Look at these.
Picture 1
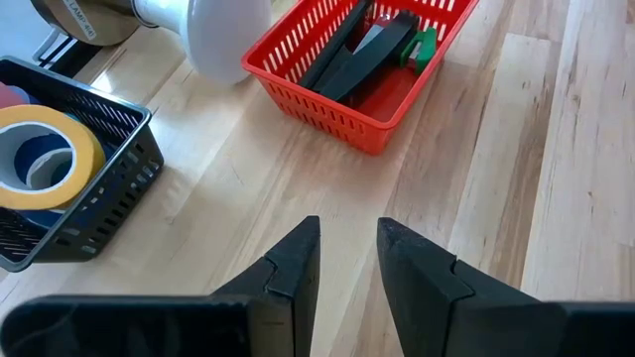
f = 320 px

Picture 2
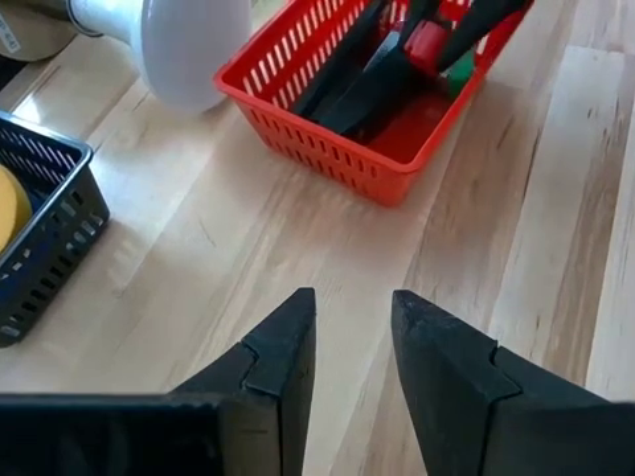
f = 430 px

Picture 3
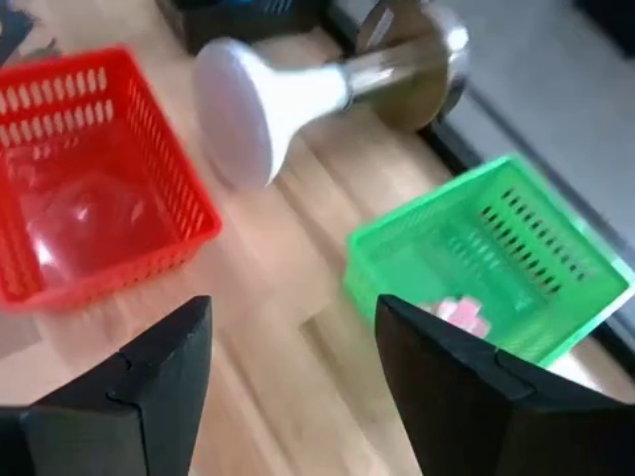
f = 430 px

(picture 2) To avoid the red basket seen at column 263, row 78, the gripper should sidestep right.
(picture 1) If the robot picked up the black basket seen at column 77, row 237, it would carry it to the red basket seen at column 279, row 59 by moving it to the right in the frame.
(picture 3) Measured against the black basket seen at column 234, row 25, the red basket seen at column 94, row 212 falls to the left in the image.
